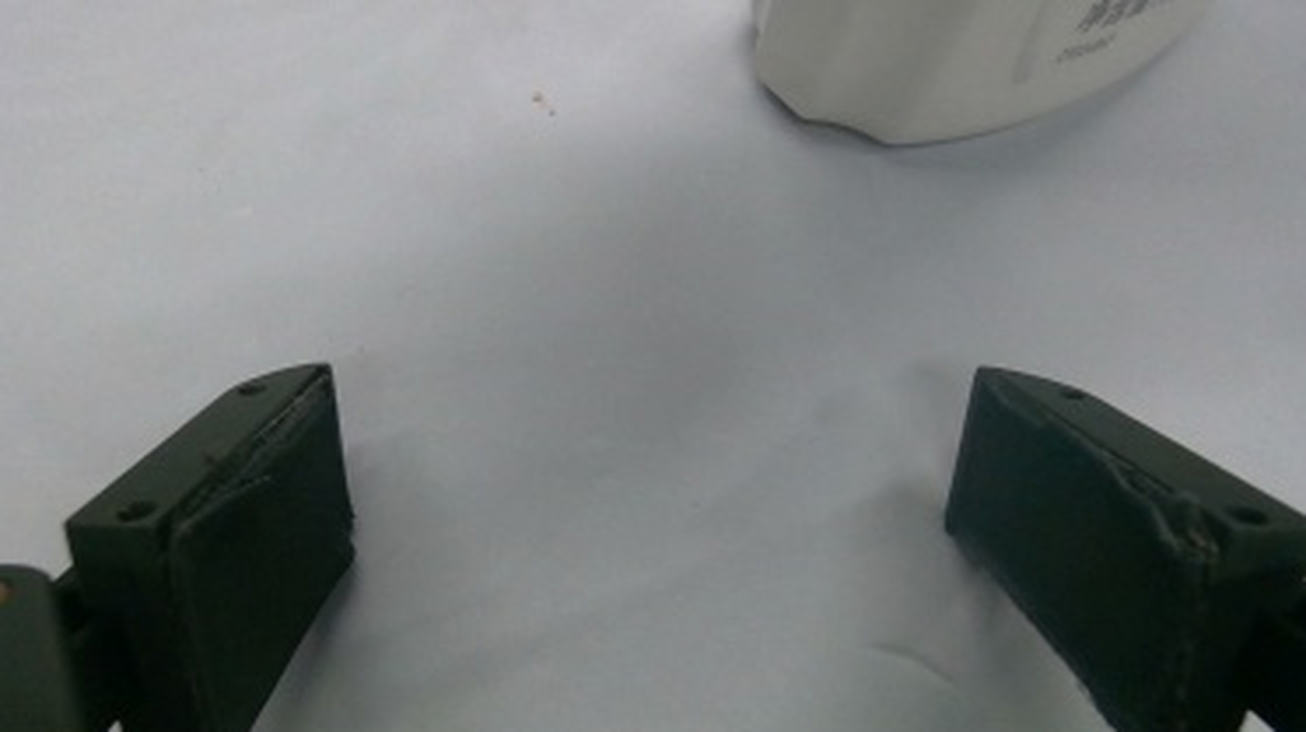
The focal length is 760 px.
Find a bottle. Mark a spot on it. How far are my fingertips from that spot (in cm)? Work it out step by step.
Where the fingertips would meet: pixel (670, 434), depth ≈ 11.2 cm
Bottle: pixel (919, 71), depth ≈ 11.4 cm
Forward = object depth − fingertip depth = 11.4 − 11.2 = 0.2 cm
Right of the fingertips ≈ 3.8 cm
Down from the fingertips ≈ -5.5 cm
Distance = √(forward² + right² + down²) = √(0.2² + 3.8² + (-5.5)²) = 6.7 cm
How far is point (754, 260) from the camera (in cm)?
12.1
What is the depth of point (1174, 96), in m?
0.135
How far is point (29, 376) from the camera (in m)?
0.111
